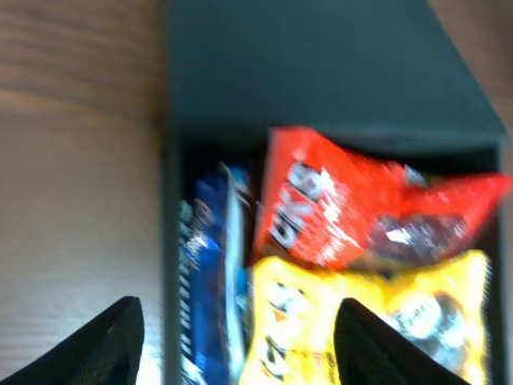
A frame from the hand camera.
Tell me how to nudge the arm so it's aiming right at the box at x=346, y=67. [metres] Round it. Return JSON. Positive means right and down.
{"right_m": 0.06, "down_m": -0.05}
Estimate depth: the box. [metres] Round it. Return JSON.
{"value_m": 0.20}
